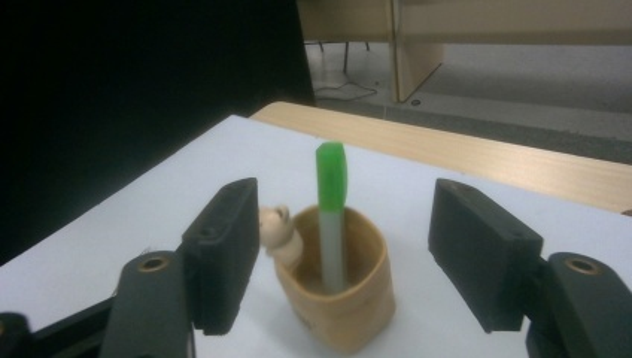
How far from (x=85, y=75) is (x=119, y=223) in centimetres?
52.2

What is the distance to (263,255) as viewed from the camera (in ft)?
1.016

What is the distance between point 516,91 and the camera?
1555 millimetres

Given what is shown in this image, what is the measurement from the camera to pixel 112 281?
32.6cm

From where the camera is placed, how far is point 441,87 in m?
1.723

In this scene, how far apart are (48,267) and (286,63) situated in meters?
1.012

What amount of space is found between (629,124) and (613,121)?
1.88 inches

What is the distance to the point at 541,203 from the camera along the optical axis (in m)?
0.287

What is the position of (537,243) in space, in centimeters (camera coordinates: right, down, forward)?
(4.6, 1.3, 6.7)

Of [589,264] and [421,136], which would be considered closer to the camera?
[589,264]

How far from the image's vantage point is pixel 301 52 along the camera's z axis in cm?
124.6

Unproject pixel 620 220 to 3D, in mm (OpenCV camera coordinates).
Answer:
(247, 32, 259)

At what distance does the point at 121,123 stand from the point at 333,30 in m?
1.163

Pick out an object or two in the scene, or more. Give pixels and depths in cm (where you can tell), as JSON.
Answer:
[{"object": "tan cup", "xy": [339, 287]}, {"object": "green-capped pen", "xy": [331, 208], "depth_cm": 20.1}]

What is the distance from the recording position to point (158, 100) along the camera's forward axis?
86.7cm

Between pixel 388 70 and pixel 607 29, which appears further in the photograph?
pixel 388 70

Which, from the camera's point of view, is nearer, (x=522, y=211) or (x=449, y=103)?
(x=522, y=211)

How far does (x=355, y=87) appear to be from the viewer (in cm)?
192.3
